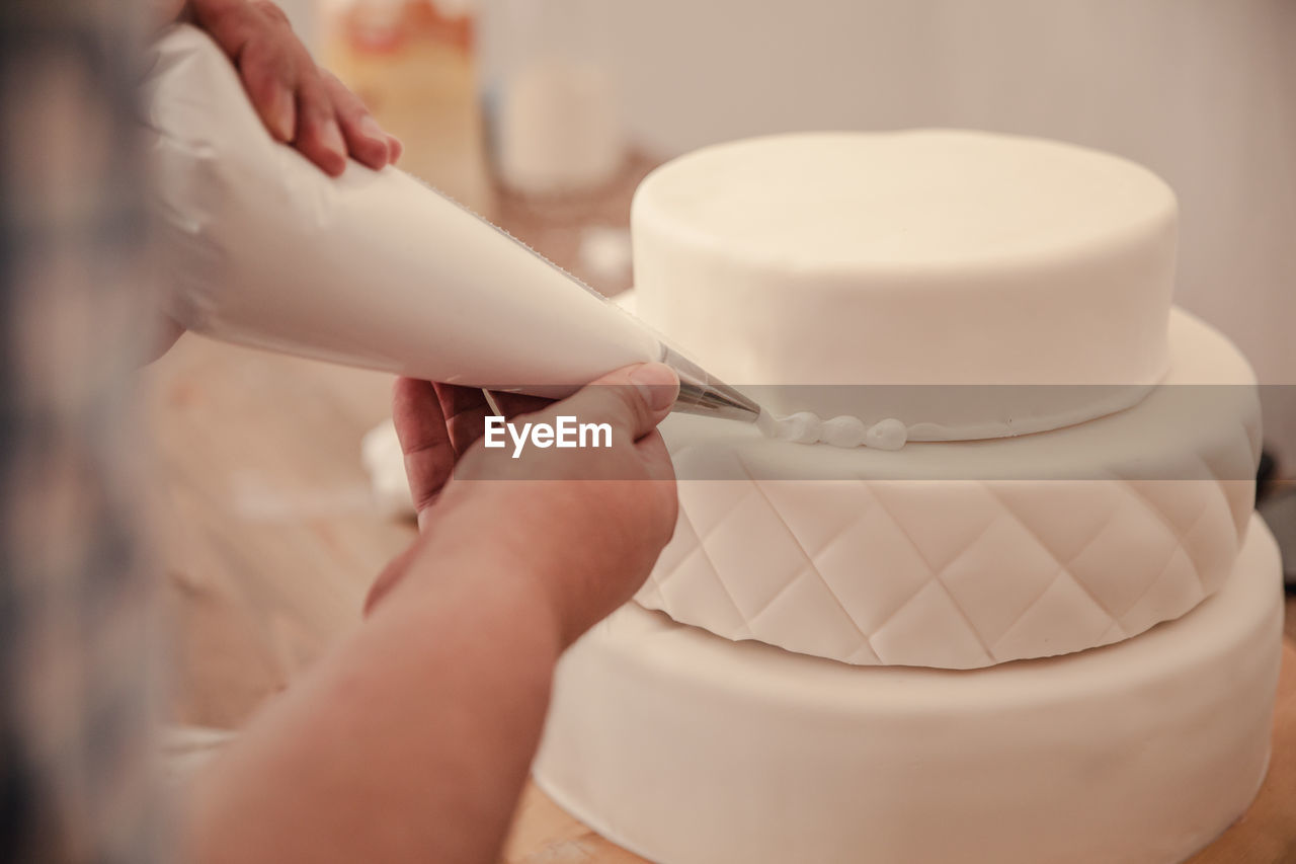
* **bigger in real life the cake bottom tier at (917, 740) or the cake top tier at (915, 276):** The cake bottom tier
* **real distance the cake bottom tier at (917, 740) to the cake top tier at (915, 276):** 18 cm
